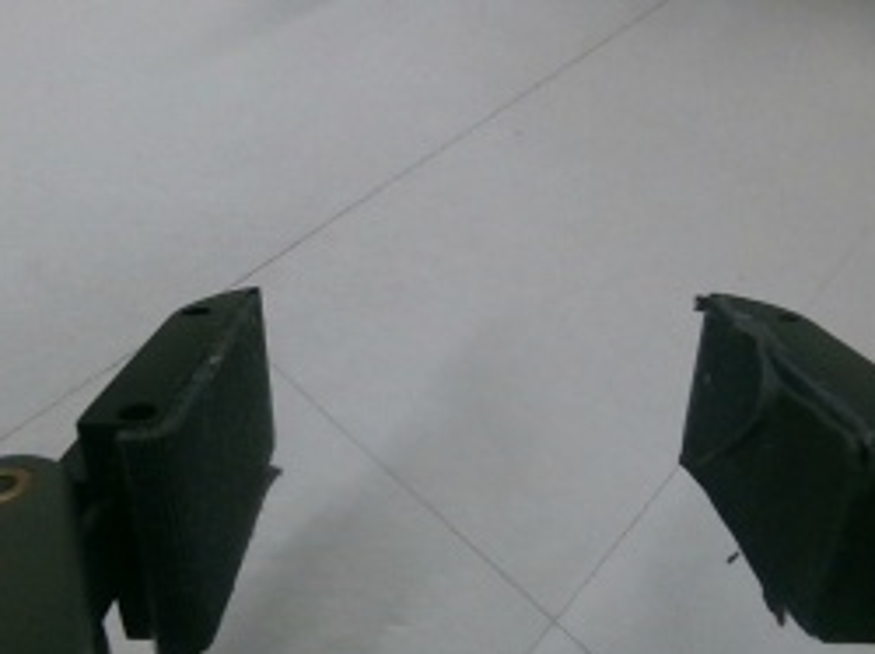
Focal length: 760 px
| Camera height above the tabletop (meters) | 0.129 |
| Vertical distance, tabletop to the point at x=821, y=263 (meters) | 0.000 |
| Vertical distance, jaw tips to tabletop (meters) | 0.039 |
